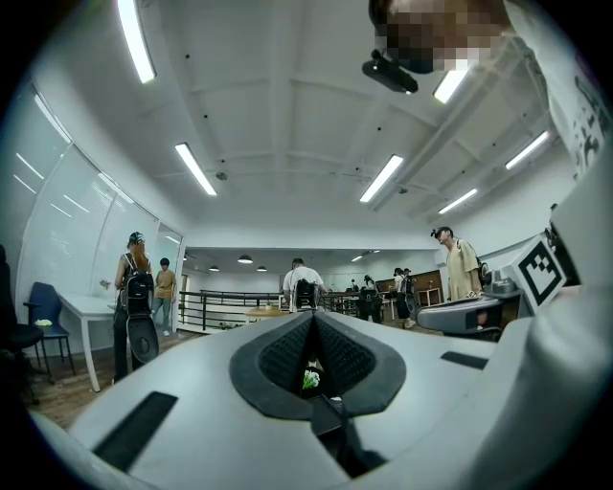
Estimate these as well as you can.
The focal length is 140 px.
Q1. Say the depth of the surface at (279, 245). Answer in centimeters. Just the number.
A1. 346

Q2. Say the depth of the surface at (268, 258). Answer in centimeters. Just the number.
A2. 555

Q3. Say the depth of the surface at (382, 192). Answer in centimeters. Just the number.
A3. 364

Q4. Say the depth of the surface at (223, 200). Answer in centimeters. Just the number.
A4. 361

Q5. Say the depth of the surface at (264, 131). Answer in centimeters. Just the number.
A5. 217

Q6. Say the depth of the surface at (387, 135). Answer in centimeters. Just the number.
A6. 217

